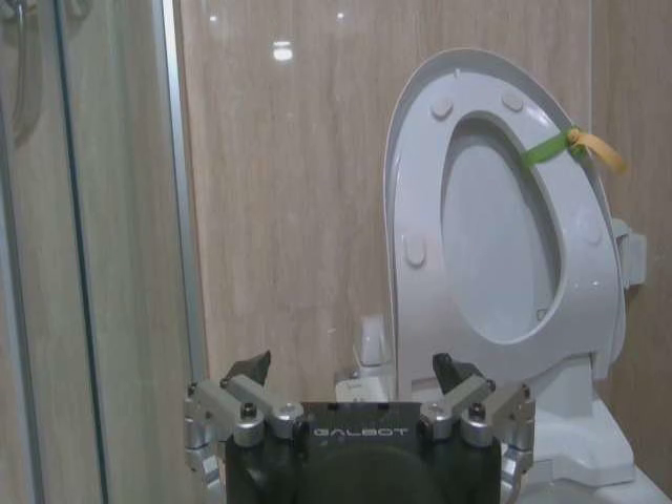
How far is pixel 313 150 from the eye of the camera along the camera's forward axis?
0.890 meters

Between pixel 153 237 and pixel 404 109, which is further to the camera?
pixel 153 237

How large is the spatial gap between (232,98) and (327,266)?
403 mm

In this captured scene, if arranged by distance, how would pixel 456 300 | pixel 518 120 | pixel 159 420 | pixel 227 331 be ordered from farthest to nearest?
1. pixel 227 331
2. pixel 159 420
3. pixel 518 120
4. pixel 456 300

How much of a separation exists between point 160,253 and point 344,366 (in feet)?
1.610

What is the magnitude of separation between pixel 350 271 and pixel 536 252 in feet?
1.411

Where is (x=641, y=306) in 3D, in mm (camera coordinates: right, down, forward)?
(794, 98, 877)

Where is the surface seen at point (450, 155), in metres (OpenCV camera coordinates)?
(0.213, -0.139, 0.632)

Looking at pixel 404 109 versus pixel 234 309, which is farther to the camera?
pixel 234 309

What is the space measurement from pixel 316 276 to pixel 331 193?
0.548 feet

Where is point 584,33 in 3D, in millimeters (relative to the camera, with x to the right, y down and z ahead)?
(712, -479, 968)

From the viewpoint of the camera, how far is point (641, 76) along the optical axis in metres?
0.855

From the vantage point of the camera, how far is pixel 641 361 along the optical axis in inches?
34.82

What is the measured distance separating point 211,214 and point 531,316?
0.742 metres

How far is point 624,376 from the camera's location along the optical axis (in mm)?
932

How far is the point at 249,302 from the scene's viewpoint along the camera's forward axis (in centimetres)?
87.4

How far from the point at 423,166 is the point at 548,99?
0.277 metres

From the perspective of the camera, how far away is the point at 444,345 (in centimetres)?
54.7

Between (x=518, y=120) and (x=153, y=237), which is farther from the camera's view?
(x=153, y=237)

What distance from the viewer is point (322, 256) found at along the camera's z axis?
890 mm

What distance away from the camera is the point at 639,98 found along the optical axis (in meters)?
0.858

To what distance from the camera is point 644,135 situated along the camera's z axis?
853 mm

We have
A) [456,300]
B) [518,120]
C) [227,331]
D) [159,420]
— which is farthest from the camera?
[227,331]
